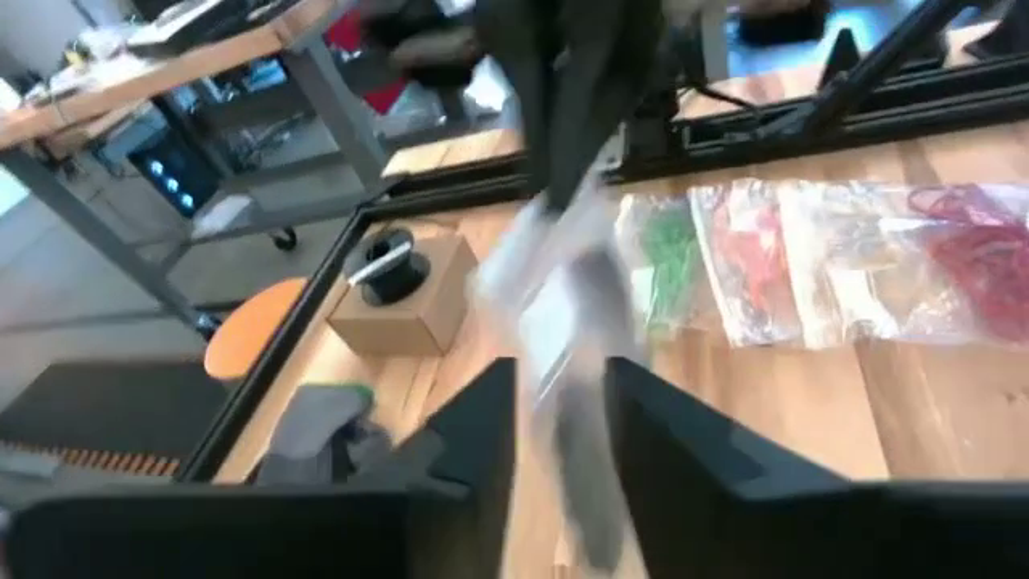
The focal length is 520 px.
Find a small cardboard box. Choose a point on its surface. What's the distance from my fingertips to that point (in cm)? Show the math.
Where the fingertips would meet: pixel (566, 385), depth ≈ 11.0 cm
Small cardboard box: pixel (405, 328), depth ≈ 44.1 cm
Ahead = object depth − fingertip depth = 44.1 − 11.0 = 33.1 cm
Right of the fingertips ≈ -10.5 cm
Down from the fingertips ≈ 1.0 cm
Straight-line distance = √(ahead² + right² + down²) = √(33.1² + (-10.5)² + 1.0²) = 34.7 cm
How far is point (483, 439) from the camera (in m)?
0.068
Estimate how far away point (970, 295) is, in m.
0.324
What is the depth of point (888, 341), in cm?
32.9
